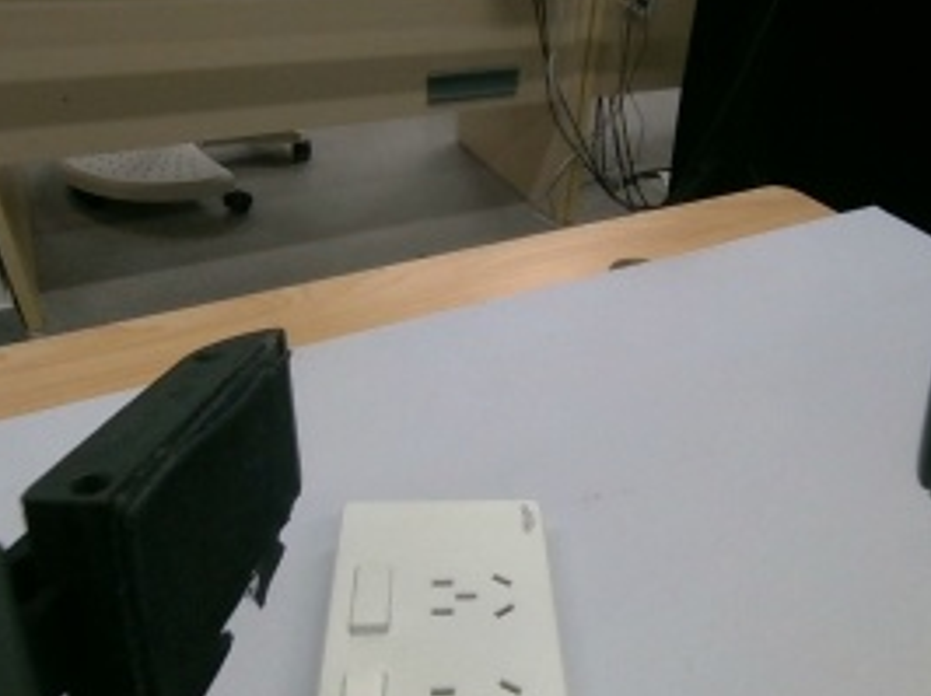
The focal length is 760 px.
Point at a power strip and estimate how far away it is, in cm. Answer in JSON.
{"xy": [442, 666], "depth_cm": 26.7}
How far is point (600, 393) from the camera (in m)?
0.436
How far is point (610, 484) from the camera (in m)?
0.378
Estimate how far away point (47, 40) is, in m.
1.189
